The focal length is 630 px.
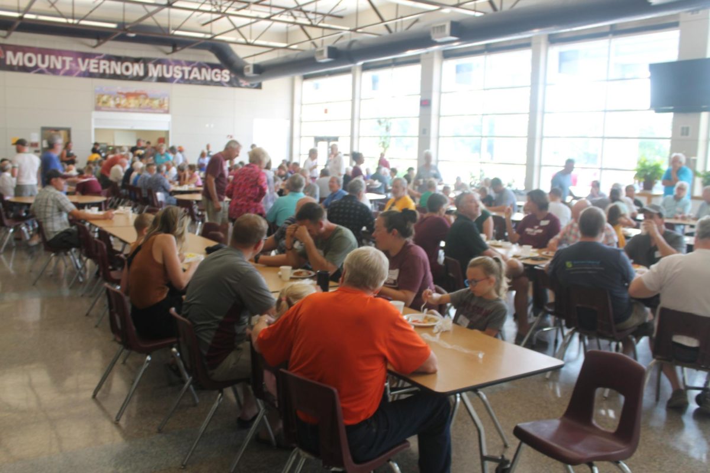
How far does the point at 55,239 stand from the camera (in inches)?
283

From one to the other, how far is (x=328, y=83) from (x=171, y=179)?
29.2 feet

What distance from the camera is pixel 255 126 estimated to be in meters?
21.8

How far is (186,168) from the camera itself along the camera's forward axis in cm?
1314

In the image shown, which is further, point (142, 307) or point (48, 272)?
point (48, 272)

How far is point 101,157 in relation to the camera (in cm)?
1688

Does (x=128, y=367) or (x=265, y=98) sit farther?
(x=265, y=98)

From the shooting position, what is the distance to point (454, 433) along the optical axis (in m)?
3.76

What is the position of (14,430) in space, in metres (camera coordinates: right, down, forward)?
(-1.96, 1.12, 3.65)

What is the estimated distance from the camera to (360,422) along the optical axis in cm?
250

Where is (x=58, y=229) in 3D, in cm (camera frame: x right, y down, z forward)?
(-339, -8, 723)

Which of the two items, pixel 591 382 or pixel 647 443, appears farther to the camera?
pixel 647 443

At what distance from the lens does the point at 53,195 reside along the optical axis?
7184 mm

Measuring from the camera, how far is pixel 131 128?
19.8 metres

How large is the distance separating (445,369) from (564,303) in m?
2.13

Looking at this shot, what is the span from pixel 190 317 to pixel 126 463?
816 millimetres

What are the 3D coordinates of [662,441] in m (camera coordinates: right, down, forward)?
(1.80, 1.20, 3.71)

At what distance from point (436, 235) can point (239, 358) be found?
2.81 meters

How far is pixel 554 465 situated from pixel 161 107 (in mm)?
18798

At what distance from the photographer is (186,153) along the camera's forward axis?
67.4ft

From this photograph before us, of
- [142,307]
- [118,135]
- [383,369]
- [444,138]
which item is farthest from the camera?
[118,135]

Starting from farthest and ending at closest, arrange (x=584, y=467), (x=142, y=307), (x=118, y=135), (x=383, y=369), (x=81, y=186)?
(x=118, y=135)
(x=81, y=186)
(x=142, y=307)
(x=584, y=467)
(x=383, y=369)

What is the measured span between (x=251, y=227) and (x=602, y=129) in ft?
35.5
